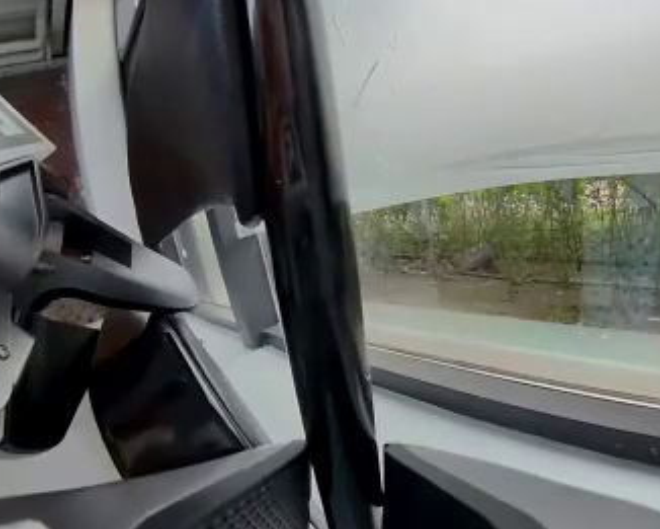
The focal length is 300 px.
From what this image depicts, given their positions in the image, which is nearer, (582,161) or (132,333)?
(132,333)

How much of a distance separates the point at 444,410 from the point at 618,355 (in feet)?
0.986

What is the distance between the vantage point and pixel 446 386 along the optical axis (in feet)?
1.569

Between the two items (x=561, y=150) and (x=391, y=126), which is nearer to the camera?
(x=561, y=150)

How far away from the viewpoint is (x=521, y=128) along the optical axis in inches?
14.25

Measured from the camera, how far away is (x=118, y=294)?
0.133m

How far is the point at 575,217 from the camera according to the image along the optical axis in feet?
1.143

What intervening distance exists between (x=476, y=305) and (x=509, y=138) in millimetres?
279

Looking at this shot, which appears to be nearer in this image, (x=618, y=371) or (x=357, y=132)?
(x=618, y=371)

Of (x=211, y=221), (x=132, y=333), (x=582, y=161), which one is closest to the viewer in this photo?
(x=132, y=333)

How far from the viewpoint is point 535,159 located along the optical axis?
1.181 ft

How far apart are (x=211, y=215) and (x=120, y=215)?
36.66 inches

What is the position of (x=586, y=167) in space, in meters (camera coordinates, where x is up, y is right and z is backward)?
(0.133, 0.322, -0.315)

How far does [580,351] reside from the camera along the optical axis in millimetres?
380

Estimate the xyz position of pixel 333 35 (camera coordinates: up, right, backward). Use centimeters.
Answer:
(44.8, 0.1, -53.7)

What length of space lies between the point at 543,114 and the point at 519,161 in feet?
0.232

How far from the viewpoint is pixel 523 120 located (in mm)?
357

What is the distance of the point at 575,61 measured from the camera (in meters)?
0.285

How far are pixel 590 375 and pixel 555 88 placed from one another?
42.2cm

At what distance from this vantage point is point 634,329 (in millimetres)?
315

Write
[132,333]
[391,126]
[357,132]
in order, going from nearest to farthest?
[132,333] < [391,126] < [357,132]

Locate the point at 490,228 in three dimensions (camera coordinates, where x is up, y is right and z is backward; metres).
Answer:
(0.062, 0.251, -0.448)

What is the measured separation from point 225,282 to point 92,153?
115.6 centimetres
